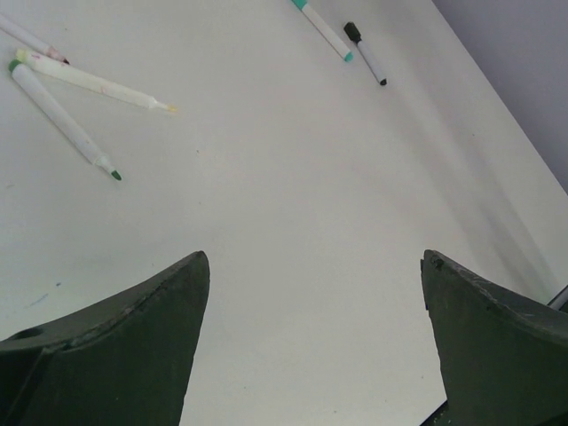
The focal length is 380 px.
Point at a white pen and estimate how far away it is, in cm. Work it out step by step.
Position in the image: (23, 74)
Endpoints: (12, 62), (116, 179)
Size in the image = sqrt((116 - 12)^2 + (179 - 62)^2) = 157 px
Actual size ≈ 11.2 cm
Distance from the camera = focal length * actual size / size in the image = 380 * 11.2 / 157 = 27.1 cm
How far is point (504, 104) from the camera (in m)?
0.686
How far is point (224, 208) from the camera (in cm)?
30.6
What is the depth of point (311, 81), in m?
0.438
